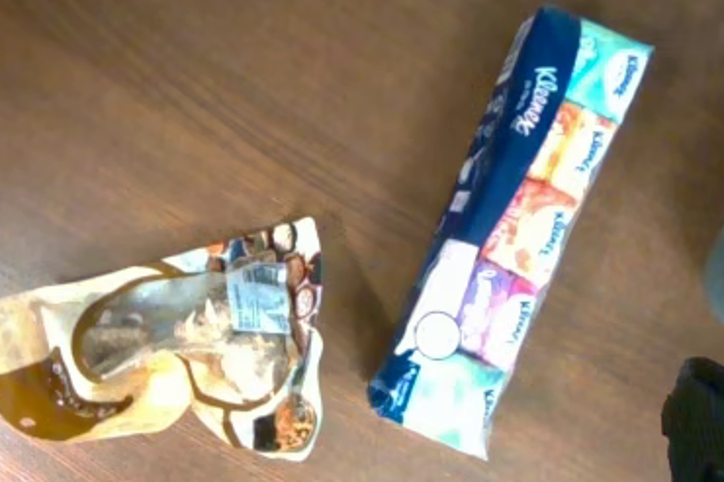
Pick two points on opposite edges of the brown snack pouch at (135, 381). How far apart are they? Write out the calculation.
Actual span ≈ 17.7 cm
Opposite edges: (4, 416), (317, 335)
Span in the image = sqrt((317 - 4)^2 + (416 - 335)^2) = 323 px
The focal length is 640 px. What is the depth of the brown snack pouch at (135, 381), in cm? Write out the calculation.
Depth = focal length * actual span / span in the image = 640 * 17.7 / 323 = 35.1 cm
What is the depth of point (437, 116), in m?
0.430
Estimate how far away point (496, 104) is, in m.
0.401
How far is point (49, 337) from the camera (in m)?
0.384
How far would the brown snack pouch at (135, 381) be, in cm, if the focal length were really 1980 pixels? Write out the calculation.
Depth = focal length * actual span / span in the image = 1980 * 17.7 / 323 = 108.5 cm
